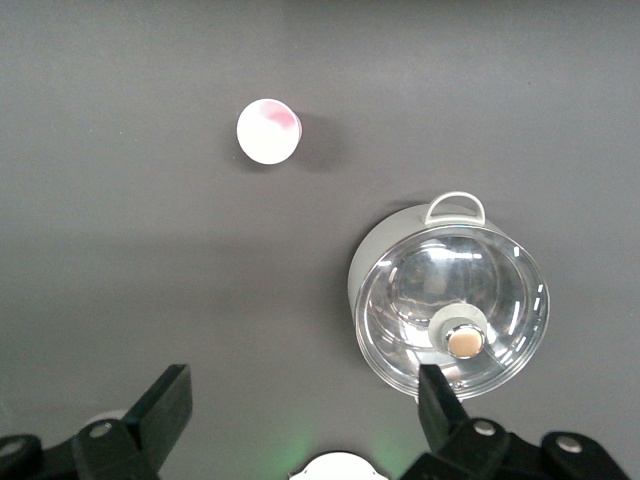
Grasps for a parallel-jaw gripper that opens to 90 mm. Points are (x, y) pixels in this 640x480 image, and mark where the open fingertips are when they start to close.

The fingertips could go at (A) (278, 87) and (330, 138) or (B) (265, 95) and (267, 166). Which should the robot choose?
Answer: B

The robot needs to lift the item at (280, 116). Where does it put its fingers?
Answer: [[269, 94], [274, 167]]

